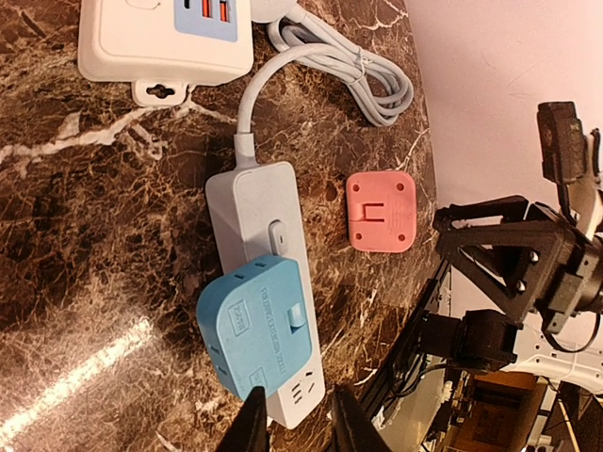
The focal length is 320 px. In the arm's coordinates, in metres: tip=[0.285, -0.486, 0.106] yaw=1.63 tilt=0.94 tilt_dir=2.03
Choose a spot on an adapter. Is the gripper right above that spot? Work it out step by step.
Adapter: pixel (164, 46)
Going straight down, the gripper lands at: (200, 348)
Gap right in the picture ≈ -0.014 m
Gap up in the picture ≈ 0.123 m
Picture right, in the arm's axes = (cos(yaw), sin(yaw)) = (cos(1.63), sin(1.63)) = (-0.059, 0.998)
Picture up, in the arm's axes = (-sin(yaw), cos(yaw)) = (-0.998, -0.059)
Move = gap right * picture right + gap up * picture up = -0.014 * (-0.059, 0.998) + 0.123 * (-0.998, -0.059) = (-0.122, -0.021) m
Target = tip + move = (0.285, -0.486) + (-0.122, -0.021) = (0.163, -0.507) m
Distance to move = sqrt((-0.122)^2 + (-0.021)^2) = 0.124 m
Lined up (within 0.02 m)? 0.124 >= 0.02, so no
